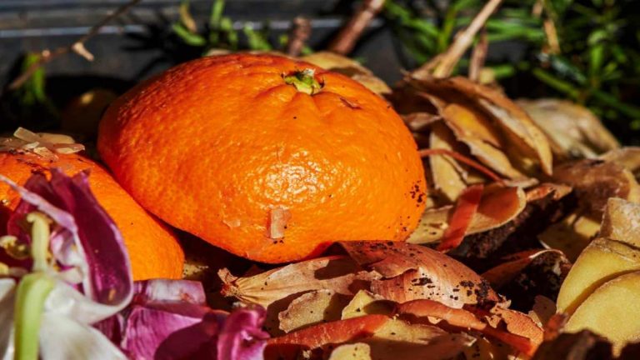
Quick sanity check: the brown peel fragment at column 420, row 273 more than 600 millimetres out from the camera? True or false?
false
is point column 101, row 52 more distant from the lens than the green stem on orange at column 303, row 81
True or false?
true
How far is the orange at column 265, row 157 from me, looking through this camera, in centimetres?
25.4 centimetres.
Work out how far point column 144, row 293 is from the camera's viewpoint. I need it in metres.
It's about 0.242 metres away.
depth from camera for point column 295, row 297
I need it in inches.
About 10.4 inches from the camera.
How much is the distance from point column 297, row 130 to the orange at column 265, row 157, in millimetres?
Estimated: 9 millimetres.
